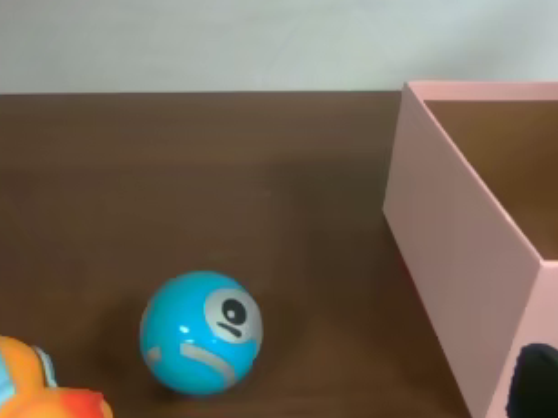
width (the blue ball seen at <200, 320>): 6 cm
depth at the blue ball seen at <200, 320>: 26 cm
